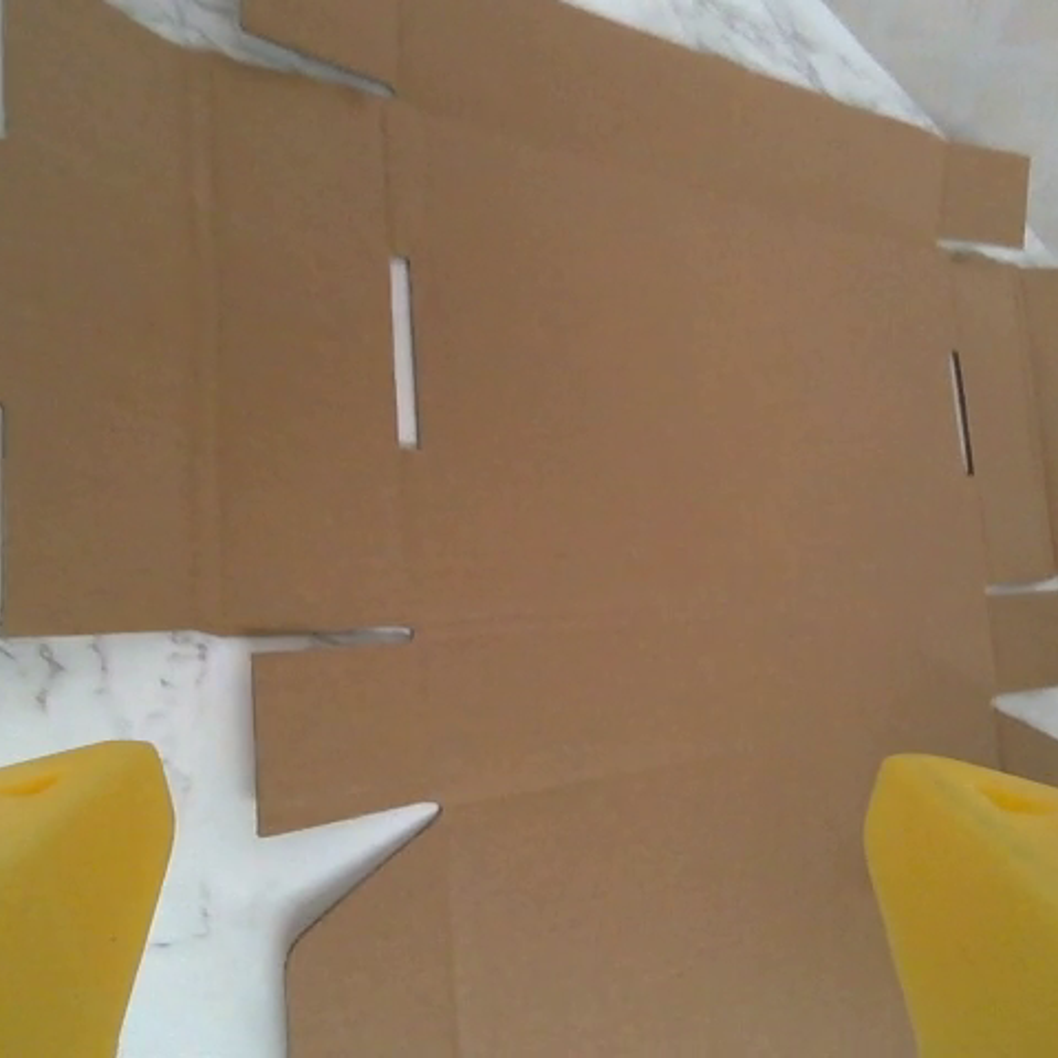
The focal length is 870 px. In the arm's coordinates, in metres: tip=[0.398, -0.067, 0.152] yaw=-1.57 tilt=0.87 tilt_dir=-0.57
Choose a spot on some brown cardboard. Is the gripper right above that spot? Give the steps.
Brown cardboard: at (538, 71)
Where the gripper would land: (221, 732)
Error right in the image ≈ 0.089 m
Error up in the image ≈ 0.218 m
Image right, in the arm's axes = (cos(yaw), sin(yaw)) = (cos(-1.57), sin(-1.57)) = (0.001, -1.000)
Image up, in the arm's axes = (-sin(yaw), cos(yaw)) = (1.000, 0.001)
Move = error right × image right + error up × image up = 0.089 × (0.001, -1.000) + 0.218 × (1.000, 0.001) = (0.218, -0.089) m
Target = tip + move = (0.398, -0.067) + (0.218, -0.089) = (0.616, -0.156) m
Distance to move = √(0.218² + (-0.089)²) = 0.235 m
Lined up (within 0.02 m)? 0.235 ≥ 0.02, so no
